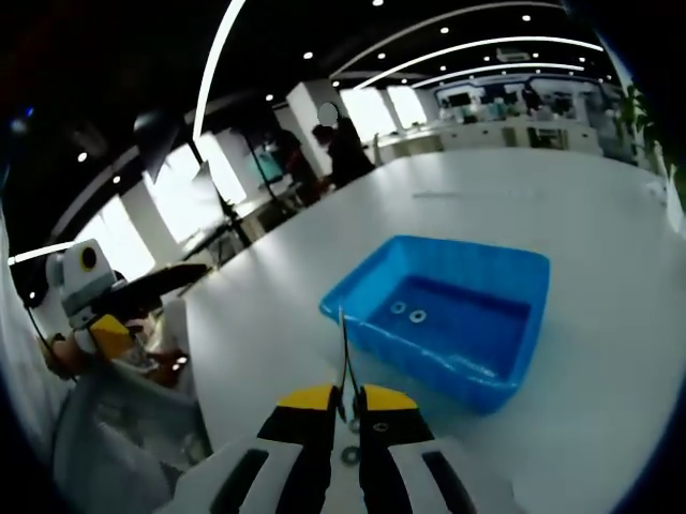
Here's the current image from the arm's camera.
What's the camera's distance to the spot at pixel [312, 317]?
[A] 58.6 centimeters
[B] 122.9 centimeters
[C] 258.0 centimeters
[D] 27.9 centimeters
[D]
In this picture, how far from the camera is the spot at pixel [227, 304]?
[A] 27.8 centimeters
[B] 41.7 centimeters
[B]
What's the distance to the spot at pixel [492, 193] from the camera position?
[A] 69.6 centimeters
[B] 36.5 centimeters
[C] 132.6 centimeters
[B]
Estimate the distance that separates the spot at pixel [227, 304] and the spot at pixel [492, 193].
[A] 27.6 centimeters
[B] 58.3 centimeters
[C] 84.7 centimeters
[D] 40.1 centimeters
[B]
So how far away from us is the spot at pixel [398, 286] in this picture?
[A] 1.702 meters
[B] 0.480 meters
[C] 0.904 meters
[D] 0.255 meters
[D]
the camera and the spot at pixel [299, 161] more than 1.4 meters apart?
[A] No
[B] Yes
[B]
